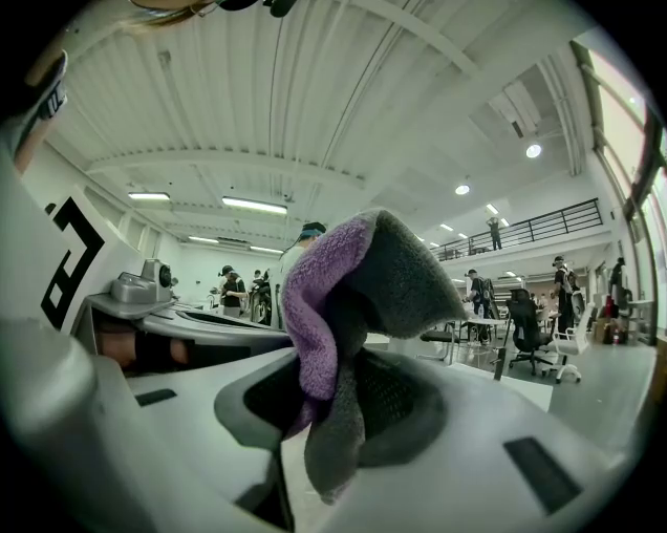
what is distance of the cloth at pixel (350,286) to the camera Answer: 0.3 feet.
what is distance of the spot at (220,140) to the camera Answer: 4.8 feet.
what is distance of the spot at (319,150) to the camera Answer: 5.7 feet.
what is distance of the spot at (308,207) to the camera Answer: 10.2 feet.
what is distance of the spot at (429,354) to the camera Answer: 7.0 feet.
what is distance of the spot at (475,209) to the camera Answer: 14.5 feet.
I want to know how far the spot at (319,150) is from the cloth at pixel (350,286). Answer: 7.3 feet.
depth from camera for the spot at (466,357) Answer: 5.9 feet.
